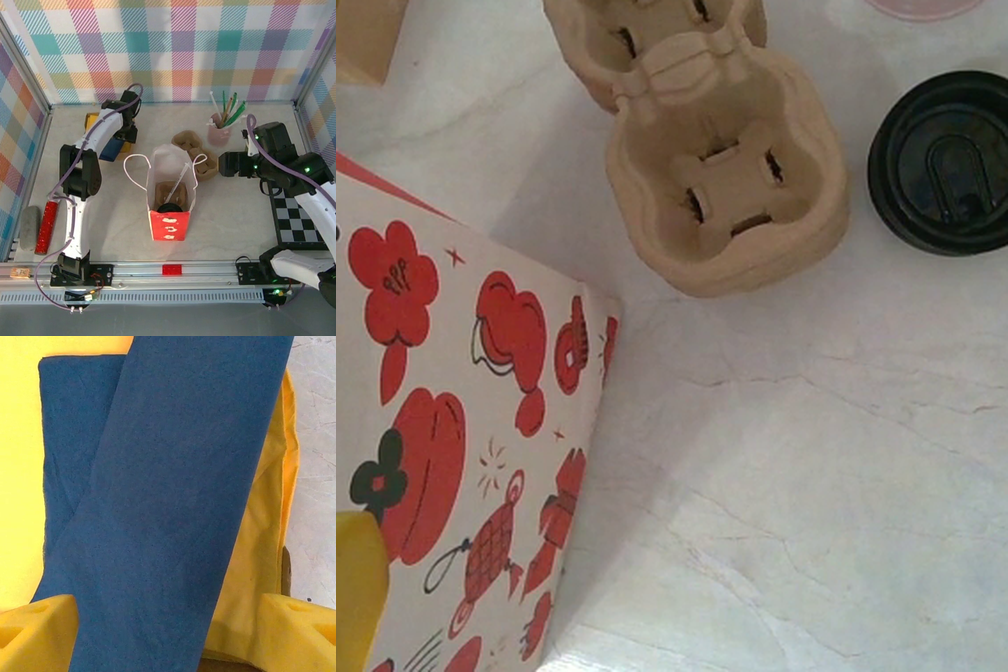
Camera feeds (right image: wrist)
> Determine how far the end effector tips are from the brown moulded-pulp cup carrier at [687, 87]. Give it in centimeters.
About 27.9 centimeters.
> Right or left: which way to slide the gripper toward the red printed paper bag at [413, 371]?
I'd say left.
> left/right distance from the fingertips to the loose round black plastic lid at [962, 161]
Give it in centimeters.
Close to 12.9 centimeters right.
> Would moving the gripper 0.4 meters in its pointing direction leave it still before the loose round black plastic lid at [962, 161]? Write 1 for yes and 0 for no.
0
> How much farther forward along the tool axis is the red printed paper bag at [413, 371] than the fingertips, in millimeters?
Something like 115 millimeters.
